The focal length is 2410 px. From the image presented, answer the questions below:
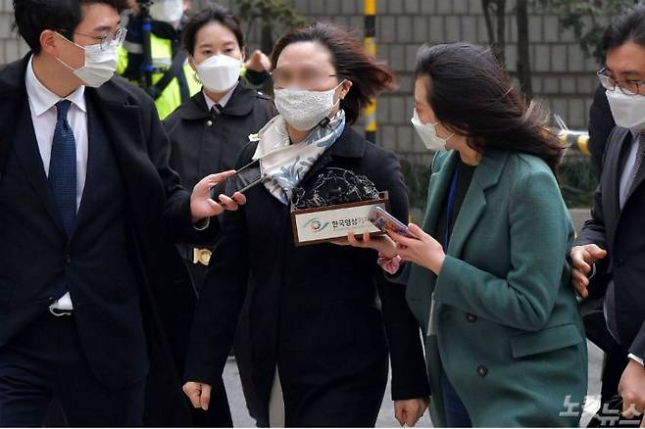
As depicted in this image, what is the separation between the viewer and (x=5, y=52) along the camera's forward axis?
27.6 m

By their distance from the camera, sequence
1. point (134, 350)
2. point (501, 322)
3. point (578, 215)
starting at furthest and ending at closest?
point (578, 215) > point (134, 350) > point (501, 322)

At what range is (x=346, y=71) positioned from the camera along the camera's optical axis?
7.62 metres

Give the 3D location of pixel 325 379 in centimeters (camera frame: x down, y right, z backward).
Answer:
(50, 1, -729)

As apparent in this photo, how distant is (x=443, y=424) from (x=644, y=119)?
1114 mm

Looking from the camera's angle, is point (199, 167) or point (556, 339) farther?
point (199, 167)

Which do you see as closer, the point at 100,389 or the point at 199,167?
the point at 100,389

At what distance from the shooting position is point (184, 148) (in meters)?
10.8

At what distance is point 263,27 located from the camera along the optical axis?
24.7m

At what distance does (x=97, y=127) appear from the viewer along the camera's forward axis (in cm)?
776

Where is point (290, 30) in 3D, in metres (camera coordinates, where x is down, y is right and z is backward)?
(-0.59, -0.10, -7.77)

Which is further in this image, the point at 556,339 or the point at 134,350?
the point at 134,350

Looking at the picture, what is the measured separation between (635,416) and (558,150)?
43.1 inches

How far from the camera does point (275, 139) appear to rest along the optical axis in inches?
301

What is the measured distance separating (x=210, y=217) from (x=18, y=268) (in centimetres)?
75

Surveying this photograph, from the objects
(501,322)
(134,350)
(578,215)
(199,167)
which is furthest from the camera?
(578,215)

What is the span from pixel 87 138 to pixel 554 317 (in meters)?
1.79

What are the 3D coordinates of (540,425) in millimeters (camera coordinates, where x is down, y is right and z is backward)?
(579, 597, -6610)

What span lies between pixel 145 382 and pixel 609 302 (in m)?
1.61

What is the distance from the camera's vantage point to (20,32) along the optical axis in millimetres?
7874

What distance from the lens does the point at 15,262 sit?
7.49 metres

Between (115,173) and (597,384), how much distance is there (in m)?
6.16

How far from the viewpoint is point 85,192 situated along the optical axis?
7.58 metres
